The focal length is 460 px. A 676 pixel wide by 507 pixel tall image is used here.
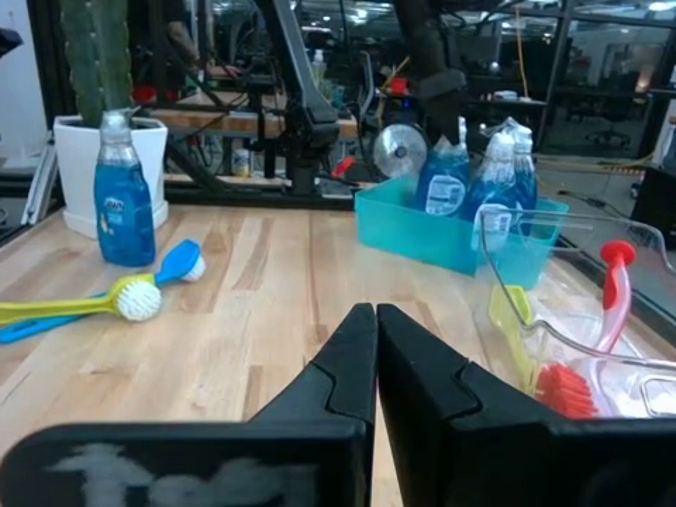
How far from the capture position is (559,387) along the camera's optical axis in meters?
0.29

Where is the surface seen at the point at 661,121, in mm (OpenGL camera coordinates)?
(2870, 1169, -4002)

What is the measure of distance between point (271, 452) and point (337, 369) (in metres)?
0.04

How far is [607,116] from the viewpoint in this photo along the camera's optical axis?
4066 millimetres

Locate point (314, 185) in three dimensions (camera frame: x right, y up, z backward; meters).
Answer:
(-0.038, 0.113, -0.764)

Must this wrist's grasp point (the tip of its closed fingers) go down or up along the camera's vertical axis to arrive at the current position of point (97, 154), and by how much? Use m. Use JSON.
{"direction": "up", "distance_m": 0.126}

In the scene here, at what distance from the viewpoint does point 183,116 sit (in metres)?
1.63

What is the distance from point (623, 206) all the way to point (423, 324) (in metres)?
3.91

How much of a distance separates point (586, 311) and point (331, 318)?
0.28m

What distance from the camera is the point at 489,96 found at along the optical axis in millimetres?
4034

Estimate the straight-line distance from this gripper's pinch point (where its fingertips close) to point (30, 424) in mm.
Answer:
299

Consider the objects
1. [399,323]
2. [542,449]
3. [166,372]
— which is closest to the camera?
[542,449]

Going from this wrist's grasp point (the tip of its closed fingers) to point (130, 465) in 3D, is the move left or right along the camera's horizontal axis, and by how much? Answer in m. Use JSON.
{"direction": "left", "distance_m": 0.027}

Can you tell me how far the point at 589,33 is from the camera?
3.87 meters

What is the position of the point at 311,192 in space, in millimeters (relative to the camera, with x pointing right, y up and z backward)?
(-43, 103, -771)

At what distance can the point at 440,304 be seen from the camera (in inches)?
19.08

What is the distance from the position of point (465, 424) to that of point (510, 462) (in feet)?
0.04

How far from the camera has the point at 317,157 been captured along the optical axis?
744mm

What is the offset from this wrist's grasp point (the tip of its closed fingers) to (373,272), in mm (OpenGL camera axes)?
(31, -4, -437)

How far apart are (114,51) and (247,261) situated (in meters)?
0.29

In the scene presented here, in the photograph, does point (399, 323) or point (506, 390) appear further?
point (399, 323)

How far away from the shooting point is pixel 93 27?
1.682 ft

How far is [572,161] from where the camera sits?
13.941 ft

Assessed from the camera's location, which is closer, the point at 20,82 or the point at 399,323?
the point at 399,323

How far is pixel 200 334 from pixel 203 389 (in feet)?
0.24

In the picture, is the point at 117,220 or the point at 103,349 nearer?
the point at 103,349

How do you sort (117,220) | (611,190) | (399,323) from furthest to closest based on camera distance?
(611,190) → (117,220) → (399,323)
